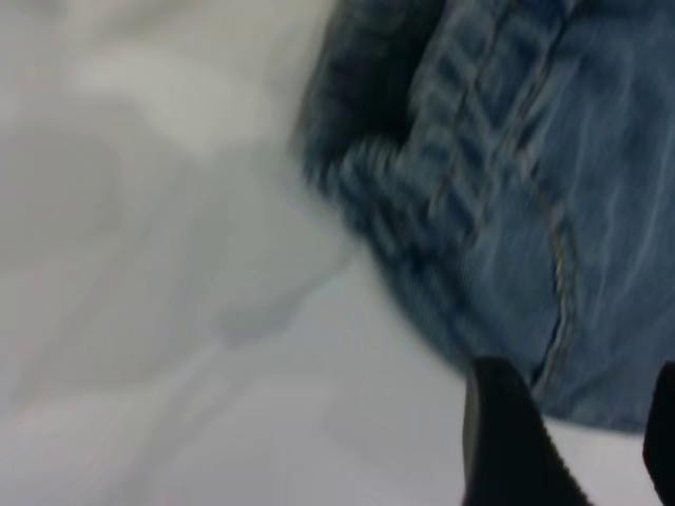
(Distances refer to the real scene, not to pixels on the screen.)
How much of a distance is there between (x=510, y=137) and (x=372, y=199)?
50 millimetres

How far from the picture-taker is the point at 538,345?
0.789ft

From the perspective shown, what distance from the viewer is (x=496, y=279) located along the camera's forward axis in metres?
0.219

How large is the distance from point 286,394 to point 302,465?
1.24 inches

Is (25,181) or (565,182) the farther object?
(565,182)

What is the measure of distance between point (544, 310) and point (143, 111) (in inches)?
6.08

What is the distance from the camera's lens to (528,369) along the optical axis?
0.243 meters

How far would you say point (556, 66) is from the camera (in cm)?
19.3

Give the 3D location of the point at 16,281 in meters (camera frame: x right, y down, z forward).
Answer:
(-0.081, 0.005, 0.160)

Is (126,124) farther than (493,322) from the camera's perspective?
No

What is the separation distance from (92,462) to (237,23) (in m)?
0.129

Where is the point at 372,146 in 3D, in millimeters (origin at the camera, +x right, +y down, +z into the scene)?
(7, -29, 164)

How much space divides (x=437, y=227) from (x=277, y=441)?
0.093m

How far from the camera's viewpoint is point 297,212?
0.193m

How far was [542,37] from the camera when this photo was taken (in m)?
0.185

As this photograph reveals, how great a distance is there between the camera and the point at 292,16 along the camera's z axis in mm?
171

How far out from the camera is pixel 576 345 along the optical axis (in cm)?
25.6

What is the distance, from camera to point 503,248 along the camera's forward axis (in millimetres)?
215

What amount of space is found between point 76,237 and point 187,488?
0.301 ft

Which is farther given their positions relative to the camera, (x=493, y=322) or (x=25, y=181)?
(x=493, y=322)

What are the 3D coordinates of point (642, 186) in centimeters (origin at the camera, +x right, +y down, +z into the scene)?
(11.4, -2.9, 24.9)
